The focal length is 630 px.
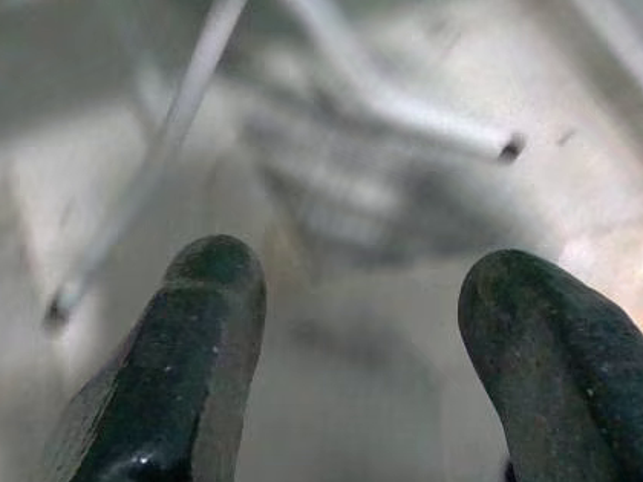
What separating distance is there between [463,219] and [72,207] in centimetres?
50.0

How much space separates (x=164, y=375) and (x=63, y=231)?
2.548ft

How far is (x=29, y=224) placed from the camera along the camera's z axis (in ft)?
2.56

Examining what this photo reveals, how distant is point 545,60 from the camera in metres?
0.87

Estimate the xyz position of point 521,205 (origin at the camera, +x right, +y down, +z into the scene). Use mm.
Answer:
(259, -46, 797)

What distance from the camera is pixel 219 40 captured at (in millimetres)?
677

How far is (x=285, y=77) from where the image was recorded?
33.14 inches

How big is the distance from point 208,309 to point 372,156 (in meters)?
0.75

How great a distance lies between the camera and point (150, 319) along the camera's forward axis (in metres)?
0.07

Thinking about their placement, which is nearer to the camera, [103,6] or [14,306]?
[14,306]

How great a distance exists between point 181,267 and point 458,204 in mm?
737

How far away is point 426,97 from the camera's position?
839mm

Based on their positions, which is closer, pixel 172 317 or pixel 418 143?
pixel 172 317

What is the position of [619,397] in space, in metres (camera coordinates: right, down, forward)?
(0.030, 0.016, 0.063)

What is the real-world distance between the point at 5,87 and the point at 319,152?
44.4 centimetres

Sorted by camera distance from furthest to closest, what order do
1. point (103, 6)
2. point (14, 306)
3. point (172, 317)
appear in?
point (103, 6), point (14, 306), point (172, 317)

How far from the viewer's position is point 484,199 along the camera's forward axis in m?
0.80

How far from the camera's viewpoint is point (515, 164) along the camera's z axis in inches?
32.02

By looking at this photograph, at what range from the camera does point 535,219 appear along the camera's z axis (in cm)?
79.1

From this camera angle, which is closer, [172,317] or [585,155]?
[172,317]

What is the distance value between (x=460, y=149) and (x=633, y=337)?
2.536ft

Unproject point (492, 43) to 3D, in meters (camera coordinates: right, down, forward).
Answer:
(0.246, -0.284, 0.874)

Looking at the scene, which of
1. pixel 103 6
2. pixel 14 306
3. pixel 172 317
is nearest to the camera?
pixel 172 317
